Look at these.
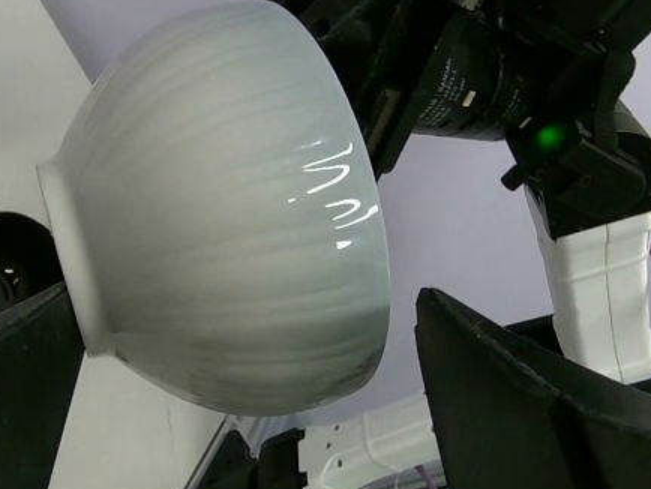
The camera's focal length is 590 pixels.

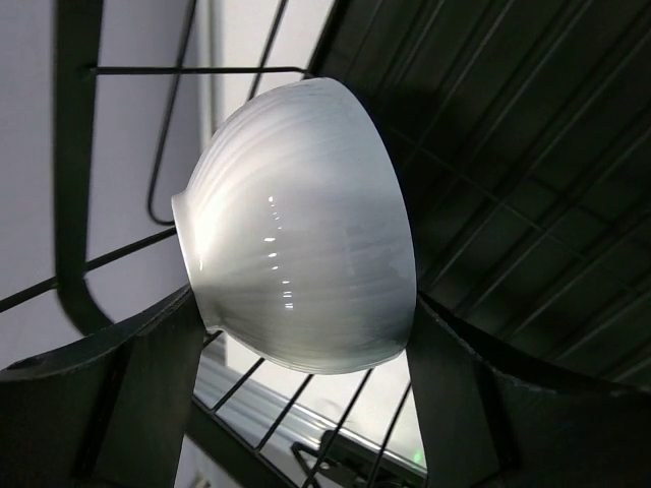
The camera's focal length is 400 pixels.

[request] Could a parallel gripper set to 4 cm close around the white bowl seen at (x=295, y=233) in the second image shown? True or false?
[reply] false
